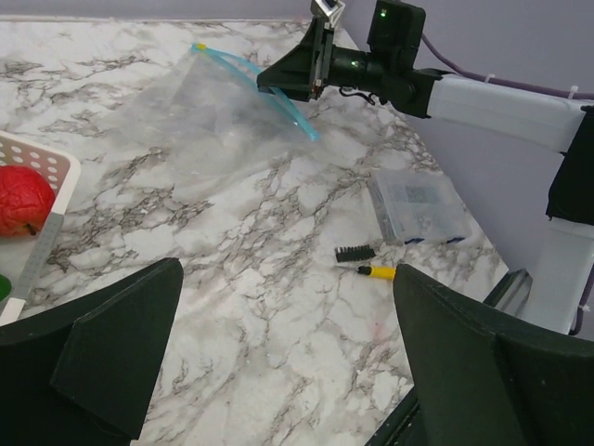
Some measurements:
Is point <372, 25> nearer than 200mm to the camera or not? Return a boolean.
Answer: False
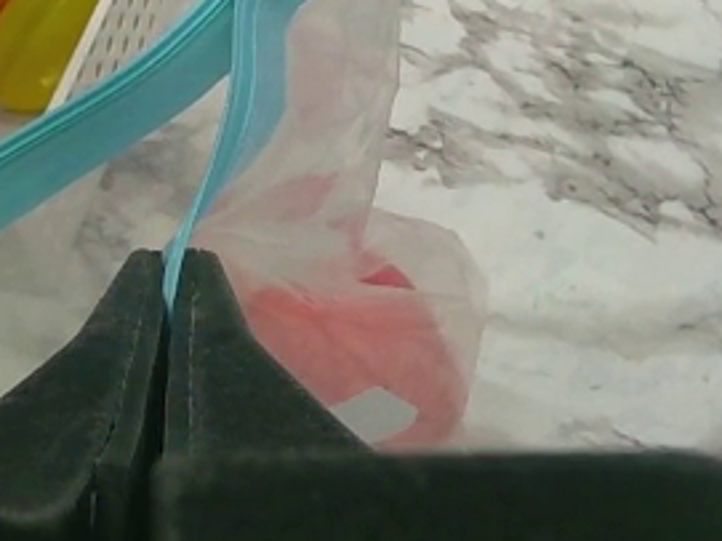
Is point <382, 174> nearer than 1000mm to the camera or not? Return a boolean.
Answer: True
